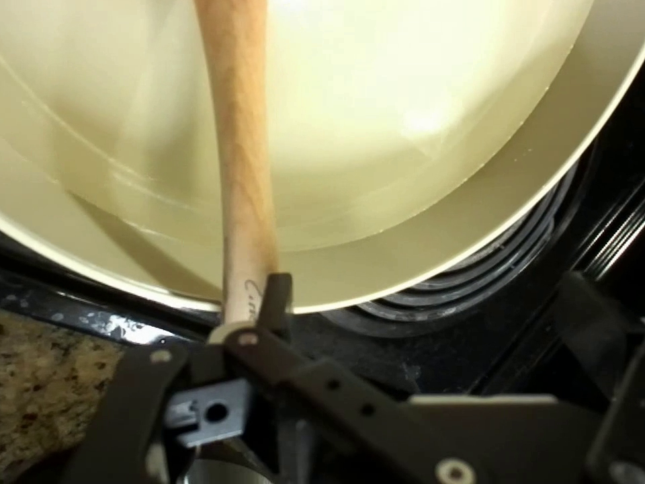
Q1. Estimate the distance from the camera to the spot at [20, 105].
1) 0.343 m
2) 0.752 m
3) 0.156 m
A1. 3

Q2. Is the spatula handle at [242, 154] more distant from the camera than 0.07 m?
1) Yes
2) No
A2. 1

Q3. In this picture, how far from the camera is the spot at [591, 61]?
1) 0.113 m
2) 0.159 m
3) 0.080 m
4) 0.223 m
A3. 4

